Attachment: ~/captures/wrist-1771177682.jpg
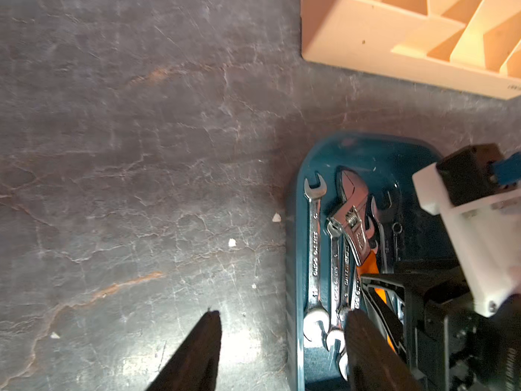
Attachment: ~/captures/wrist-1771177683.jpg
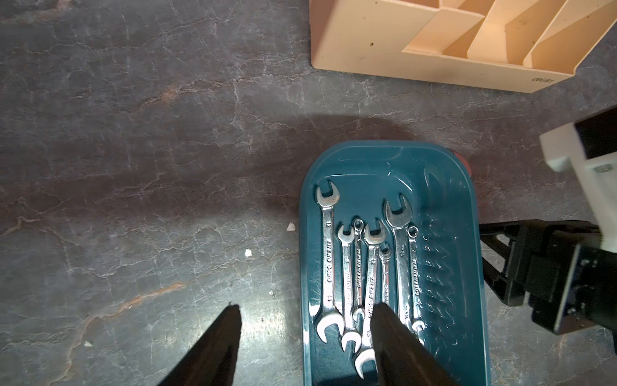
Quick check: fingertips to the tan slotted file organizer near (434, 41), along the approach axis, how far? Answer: 23.0 cm
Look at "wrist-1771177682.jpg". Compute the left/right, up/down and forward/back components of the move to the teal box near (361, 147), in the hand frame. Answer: 7.4 cm to the right; 0.5 cm up; 16.4 cm forward
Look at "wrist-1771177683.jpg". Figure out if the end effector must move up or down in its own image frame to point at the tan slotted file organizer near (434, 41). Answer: up
